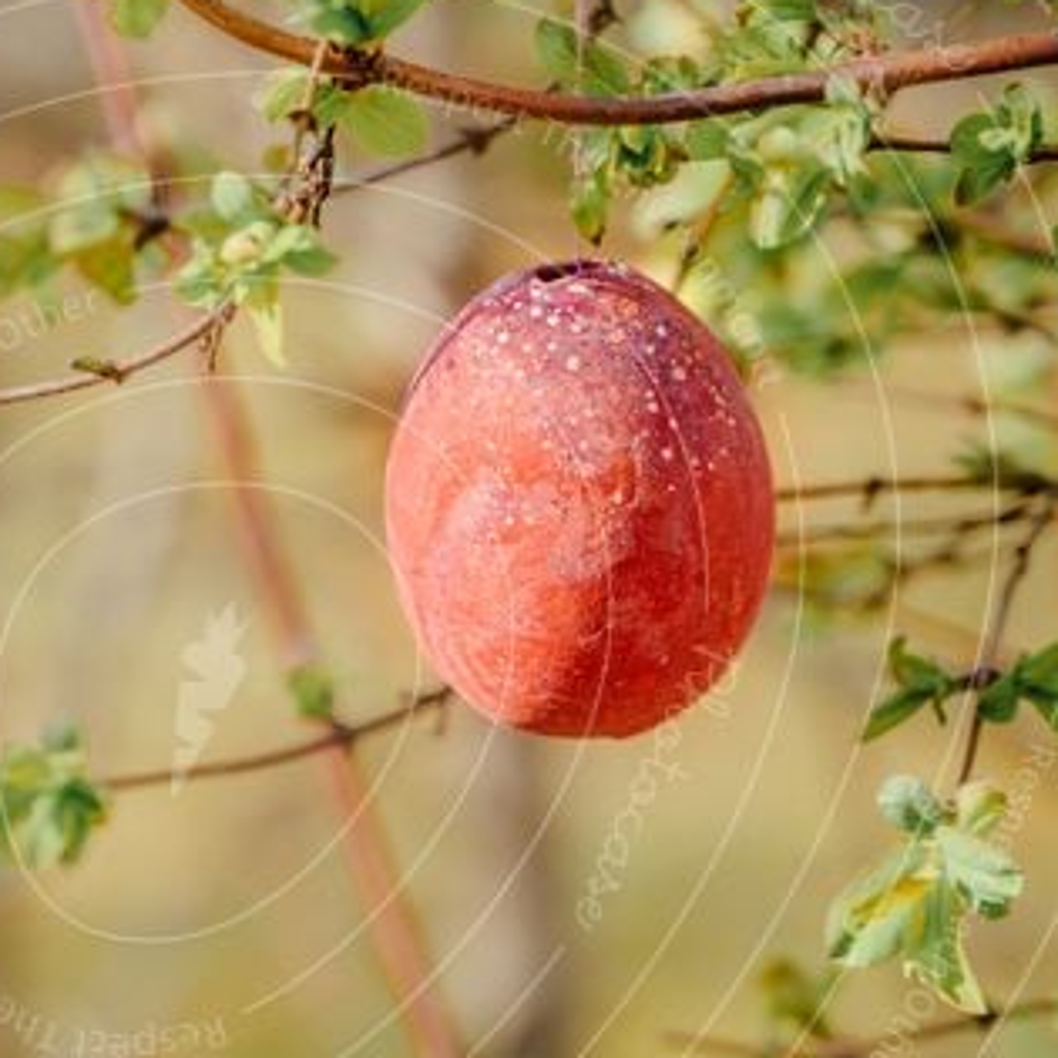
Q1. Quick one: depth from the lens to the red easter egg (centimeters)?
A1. 46.7 centimetres.

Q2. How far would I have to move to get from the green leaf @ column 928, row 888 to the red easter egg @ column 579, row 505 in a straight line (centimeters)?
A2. 6.2 centimetres.

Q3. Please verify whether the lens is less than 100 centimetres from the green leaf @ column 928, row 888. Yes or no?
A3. Yes.

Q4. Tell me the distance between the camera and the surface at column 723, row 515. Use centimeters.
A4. 47.3 centimetres.

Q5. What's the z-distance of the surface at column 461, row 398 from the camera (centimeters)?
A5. 47.5 centimetres.

